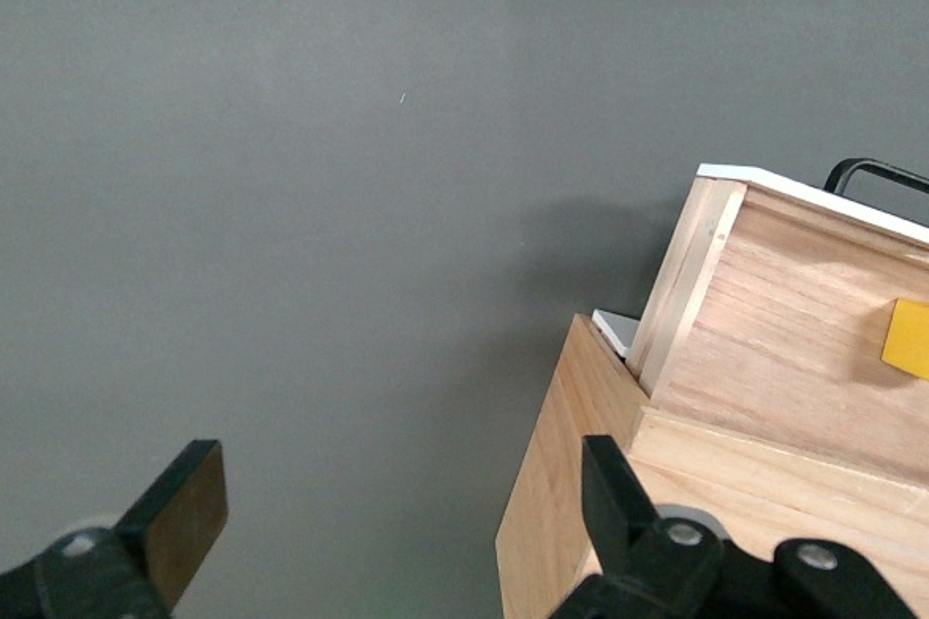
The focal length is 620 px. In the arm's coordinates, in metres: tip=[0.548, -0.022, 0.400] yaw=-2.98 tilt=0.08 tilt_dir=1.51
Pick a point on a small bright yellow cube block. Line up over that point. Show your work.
Small bright yellow cube block: at (917, 337)
Going straight down, the gripper lands at: (441, 239)
Gap right in the picture ≈ 0.344 m
Gap up in the picture ≈ -0.056 m
Picture right, in the arm's axes = (cos(yaw), sin(yaw)) = (cos(-2.98), sin(-2.98)) = (-0.987, -0.161)
Picture up, in the arm's axes = (-sin(yaw), cos(yaw)) = (0.161, -0.987)
Move = gap right * picture right + gap up * picture up = 0.344 * (-0.987, -0.161) + (-0.056) * (0.161, -0.987) = (-0.349, 0.000) m
Goal = tip + move = (0.548, -0.022) + (-0.349, 0.000) = (0.199, -0.022) m
Length of the move = sqrt((-0.349)^2 + 0.000^2) = 0.349 m
Already lined up (within 0.02 m)? 0.349 >= 0.02, so no
